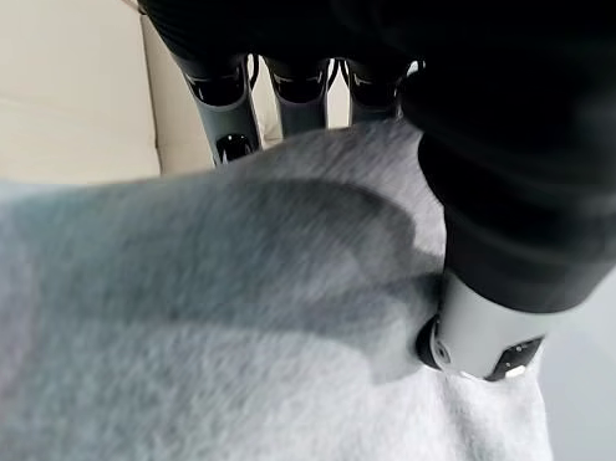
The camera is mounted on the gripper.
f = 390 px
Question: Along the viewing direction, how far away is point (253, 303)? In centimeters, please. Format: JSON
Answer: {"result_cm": 9.9}

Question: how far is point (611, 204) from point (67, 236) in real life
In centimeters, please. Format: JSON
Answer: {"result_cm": 11.9}

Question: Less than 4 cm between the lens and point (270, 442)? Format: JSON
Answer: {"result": false}

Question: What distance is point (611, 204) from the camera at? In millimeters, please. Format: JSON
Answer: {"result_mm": 54}

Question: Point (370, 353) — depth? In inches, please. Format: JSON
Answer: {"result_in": 3.8}

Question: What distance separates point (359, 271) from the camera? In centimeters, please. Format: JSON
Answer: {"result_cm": 10.1}

